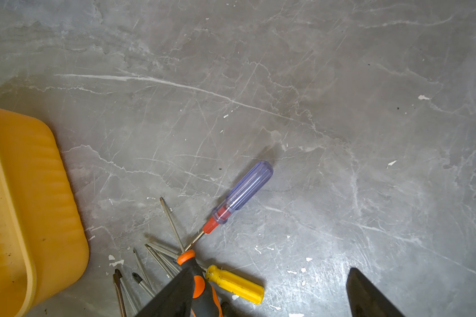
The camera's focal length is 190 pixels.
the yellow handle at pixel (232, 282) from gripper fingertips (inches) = 5.3
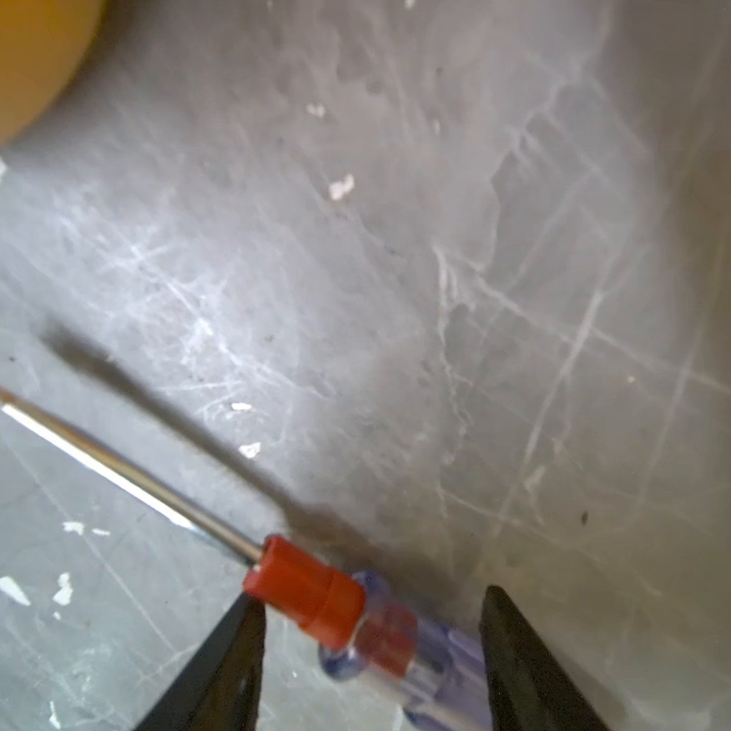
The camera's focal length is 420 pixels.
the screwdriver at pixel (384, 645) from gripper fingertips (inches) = 0.4
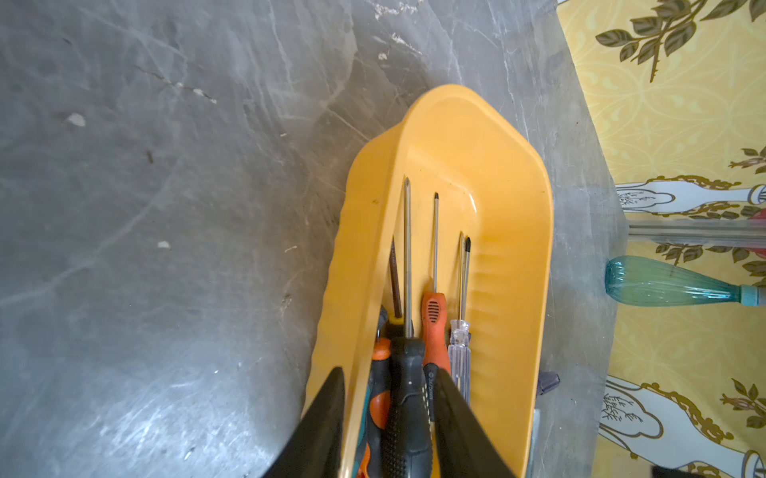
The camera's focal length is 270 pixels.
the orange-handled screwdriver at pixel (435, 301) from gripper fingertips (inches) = 4.7
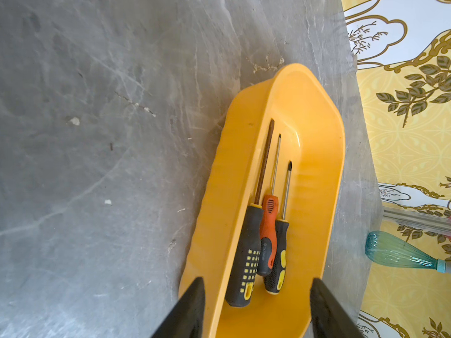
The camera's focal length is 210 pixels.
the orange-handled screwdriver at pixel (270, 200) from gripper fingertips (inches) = 6.5
